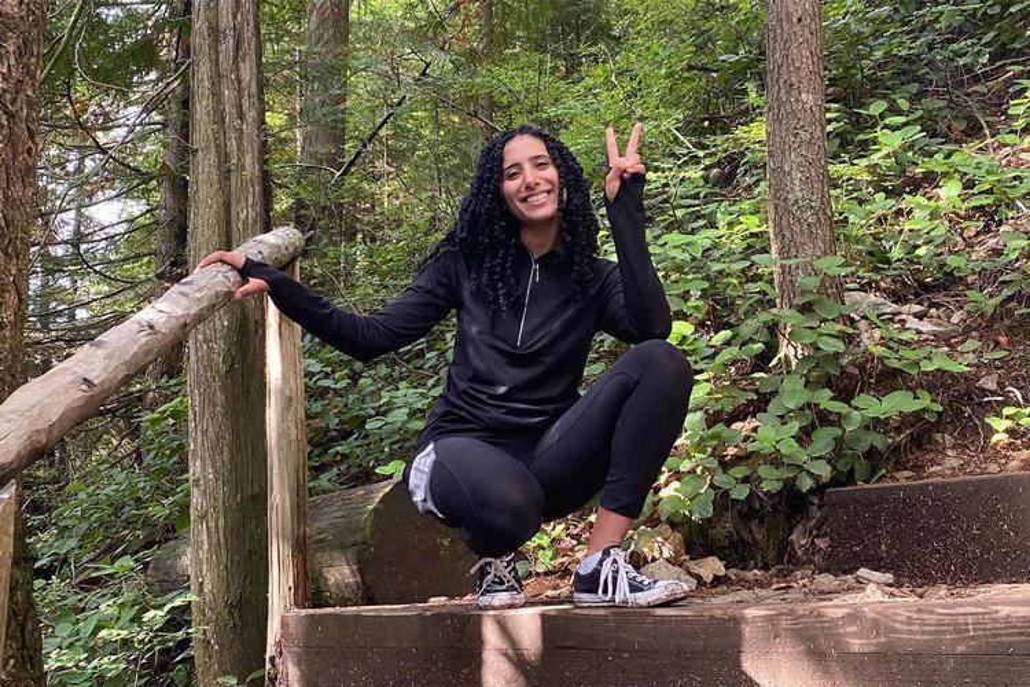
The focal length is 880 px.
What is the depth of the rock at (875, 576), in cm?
311.4
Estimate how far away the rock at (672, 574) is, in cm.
342.4
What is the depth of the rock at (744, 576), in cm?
352.3
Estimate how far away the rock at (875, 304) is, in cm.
432.8
